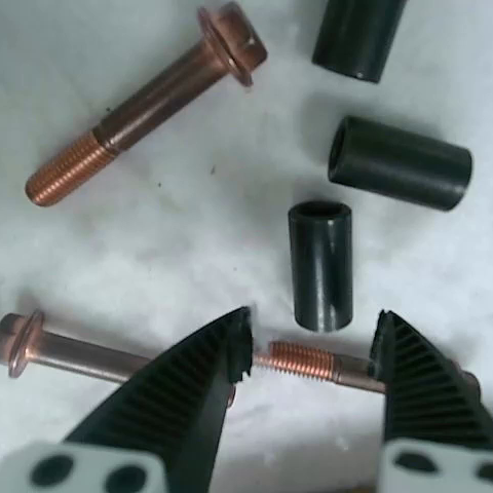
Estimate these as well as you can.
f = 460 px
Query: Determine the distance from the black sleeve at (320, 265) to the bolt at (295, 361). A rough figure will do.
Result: 4 cm
